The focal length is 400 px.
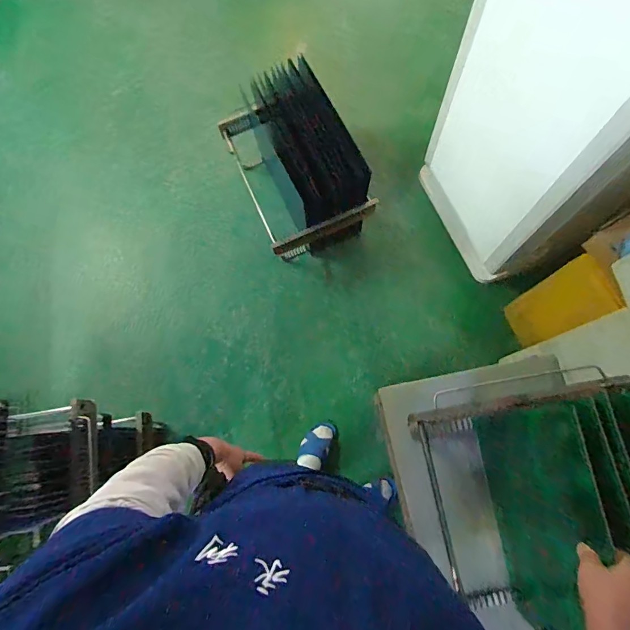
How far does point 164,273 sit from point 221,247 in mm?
283

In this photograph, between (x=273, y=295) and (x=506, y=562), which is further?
(x=273, y=295)

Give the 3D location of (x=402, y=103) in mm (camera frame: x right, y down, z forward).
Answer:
(459, -1106, 2071)

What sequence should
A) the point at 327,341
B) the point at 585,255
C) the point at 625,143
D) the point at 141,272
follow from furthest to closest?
the point at 141,272
the point at 327,341
the point at 585,255
the point at 625,143

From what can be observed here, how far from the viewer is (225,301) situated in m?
1.726

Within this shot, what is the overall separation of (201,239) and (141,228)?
308 millimetres

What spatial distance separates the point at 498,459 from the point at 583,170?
727mm

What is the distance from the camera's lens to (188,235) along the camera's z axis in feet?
6.010

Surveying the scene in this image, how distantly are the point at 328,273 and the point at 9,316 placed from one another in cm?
139.3

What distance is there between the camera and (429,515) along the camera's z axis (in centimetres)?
89.9

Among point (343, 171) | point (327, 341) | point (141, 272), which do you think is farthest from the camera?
point (141, 272)

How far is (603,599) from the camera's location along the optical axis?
485 mm

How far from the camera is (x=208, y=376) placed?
5.235 feet

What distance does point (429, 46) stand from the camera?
213.8cm

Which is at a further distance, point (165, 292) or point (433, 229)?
point (433, 229)

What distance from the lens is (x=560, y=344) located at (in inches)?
39.27

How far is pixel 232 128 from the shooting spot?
161.6 centimetres

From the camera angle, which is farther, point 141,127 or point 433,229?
point 141,127

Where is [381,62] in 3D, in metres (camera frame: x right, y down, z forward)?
(0.378, -1.450, 2.265)

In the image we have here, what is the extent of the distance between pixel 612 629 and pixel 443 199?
1.521m

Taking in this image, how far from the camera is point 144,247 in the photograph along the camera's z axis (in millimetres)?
1827

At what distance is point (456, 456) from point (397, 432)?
0.513ft

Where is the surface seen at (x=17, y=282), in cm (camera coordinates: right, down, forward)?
(-133.3, -14.6, 177.0)
